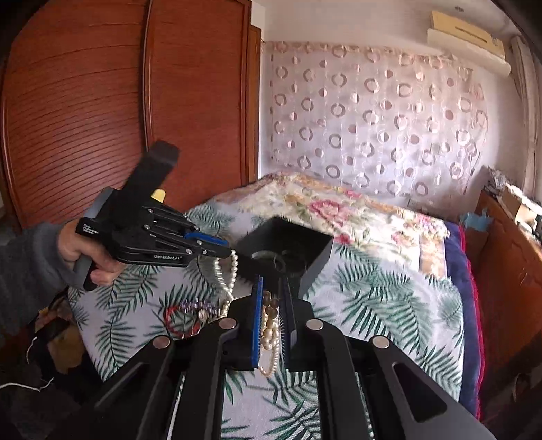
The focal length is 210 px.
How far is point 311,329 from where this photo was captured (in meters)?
0.075

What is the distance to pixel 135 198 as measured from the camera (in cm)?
15.2

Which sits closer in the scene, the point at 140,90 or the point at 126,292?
the point at 126,292

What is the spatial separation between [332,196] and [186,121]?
3.335 ft

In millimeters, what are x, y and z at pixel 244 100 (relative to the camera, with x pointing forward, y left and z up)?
(1275, 176, 813)

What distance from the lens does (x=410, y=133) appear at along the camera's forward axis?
154.2 cm

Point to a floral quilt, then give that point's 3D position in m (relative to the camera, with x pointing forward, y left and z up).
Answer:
(340, 211), at (1.212, -0.412, 0.053)

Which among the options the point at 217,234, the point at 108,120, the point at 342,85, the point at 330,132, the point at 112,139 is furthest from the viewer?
the point at 330,132

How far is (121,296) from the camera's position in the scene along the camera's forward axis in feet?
0.960

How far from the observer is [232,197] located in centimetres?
119.7

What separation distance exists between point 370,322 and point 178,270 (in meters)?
0.340

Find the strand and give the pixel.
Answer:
(228, 273)

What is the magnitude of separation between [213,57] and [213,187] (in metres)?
0.828

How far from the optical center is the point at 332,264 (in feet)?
1.253

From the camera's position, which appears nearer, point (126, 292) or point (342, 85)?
point (126, 292)

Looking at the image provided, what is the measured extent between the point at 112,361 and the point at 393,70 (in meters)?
2.380

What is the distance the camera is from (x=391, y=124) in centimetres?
160.6

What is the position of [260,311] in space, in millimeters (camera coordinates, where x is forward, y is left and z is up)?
(97, 5, -44)

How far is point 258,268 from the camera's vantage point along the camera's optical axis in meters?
0.314
